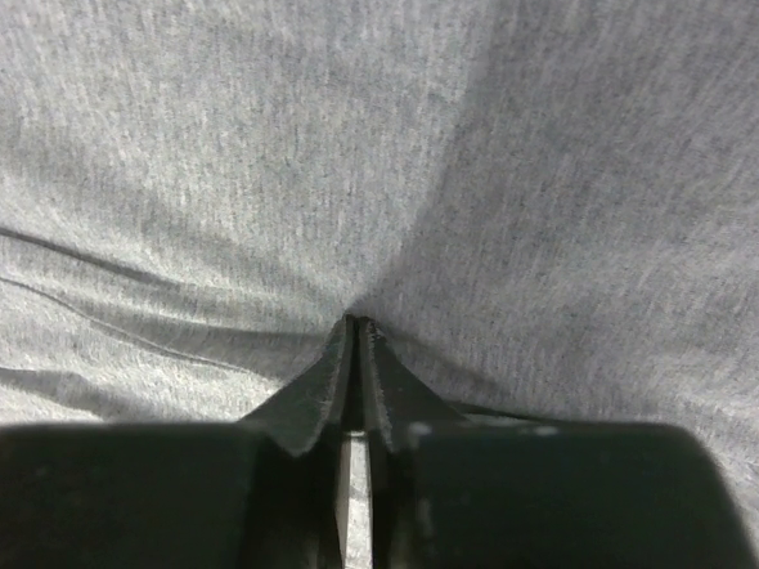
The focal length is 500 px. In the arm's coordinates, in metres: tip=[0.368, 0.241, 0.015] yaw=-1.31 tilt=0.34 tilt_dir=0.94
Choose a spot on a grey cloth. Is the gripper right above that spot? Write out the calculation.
Grey cloth: at (503, 155)
Spot straight below the gripper: (358, 325)
Gap right in the picture ≈ 0.035 m
Gap up in the picture ≈ 0.057 m
Picture right, in the arm's axes = (cos(yaw), sin(yaw)) = (cos(-1.31), sin(-1.31)) = (0.258, -0.966)
Picture up, in the arm's axes = (-sin(yaw), cos(yaw)) = (0.966, 0.258)
Move = gap right × picture right + gap up × picture up = 0.035 × (0.258, -0.966) + 0.057 × (0.966, 0.258) = (0.064, -0.019) m
Target = tip + move = (0.368, 0.241) + (0.064, -0.019) = (0.432, 0.222) m
Length of the move = √(0.064² + (-0.019)²) = 0.067 m
Lined up (within 0.02 m)? 0.067 ≥ 0.02, so no
